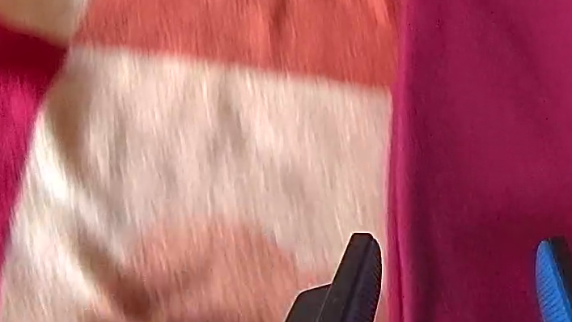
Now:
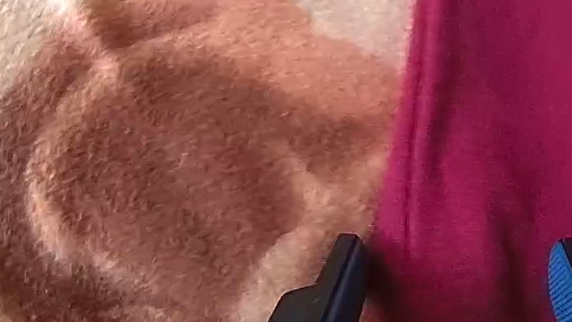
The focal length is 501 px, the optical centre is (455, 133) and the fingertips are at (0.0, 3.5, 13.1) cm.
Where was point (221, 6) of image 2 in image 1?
[214, 262]
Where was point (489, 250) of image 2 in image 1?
out of view
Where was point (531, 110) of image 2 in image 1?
[516, 291]
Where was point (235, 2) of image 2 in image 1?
[225, 255]
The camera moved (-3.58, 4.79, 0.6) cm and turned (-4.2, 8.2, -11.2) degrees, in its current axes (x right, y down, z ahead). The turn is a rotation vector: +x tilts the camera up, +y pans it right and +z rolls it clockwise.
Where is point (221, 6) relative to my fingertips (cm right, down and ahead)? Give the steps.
Same point in image 1: (214, 262)
Lens distortion: too large to triangulate
Estimated depth ≈ 12.1 cm
Right of the camera ≈ -6.3 cm
Down from the camera ≈ -3.4 cm
Offset = (right, down, depth) − fingertips = (-6.3, -3.4, 12.1) − (0.0, 3.5, 13.1) = (-6.3, -6.9, -1.0) cm
Between the fingers? no
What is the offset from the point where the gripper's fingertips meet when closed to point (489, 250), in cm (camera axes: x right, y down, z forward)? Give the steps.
Same point in image 1: out of view, so can't triangulate
Estimated depth ≈ 13.5 cm
Right of the camera = (x − centre x) × depth / focal length = (489 − 455) × 13.5 / 501 = 0.9 cm
Down from the camera = (y − centre y) × depth / focal length = (250 − 133) × 13.5 / 501 = 3.2 cm
Offset = (right, down, depth) − fingertips = (0.9, 3.2, 13.5) − (0.0, 3.5, 13.1) = (0.9, -0.3, 0.4) cm
Between the fingers? yes
